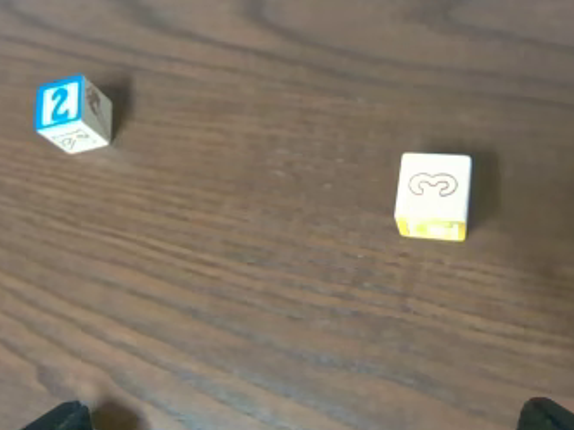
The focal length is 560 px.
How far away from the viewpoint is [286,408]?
25.4 centimetres

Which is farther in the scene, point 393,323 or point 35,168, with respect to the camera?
point 35,168

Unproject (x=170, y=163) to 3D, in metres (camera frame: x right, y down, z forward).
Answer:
(-0.065, -0.029, 0.317)

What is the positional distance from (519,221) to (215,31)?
0.205 m

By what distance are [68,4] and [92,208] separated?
6.08 inches

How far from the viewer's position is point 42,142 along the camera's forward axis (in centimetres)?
34.9

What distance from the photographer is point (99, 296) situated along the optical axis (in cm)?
30.1

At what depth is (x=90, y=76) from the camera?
0.356m

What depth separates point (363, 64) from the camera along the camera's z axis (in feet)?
0.996

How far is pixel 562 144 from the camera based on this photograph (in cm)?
26.0

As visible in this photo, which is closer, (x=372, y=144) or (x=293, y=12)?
(x=372, y=144)

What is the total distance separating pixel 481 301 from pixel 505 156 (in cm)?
7.1

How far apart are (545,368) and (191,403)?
16.1 cm

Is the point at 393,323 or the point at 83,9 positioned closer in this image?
the point at 393,323

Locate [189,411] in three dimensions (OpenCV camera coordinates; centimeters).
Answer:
(-4.7, 9.5, 26.6)

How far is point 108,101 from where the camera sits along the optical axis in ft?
1.106

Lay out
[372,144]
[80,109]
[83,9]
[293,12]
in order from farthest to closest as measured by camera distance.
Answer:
[83,9] → [293,12] → [80,109] → [372,144]

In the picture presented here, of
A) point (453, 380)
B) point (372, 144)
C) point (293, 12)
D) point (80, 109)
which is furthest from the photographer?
point (293, 12)

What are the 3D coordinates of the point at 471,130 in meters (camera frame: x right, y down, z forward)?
(0.090, -0.041, 0.275)

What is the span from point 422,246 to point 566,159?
77mm

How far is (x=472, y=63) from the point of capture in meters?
0.286

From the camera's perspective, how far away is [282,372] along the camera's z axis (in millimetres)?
260

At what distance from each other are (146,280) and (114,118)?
0.346 ft
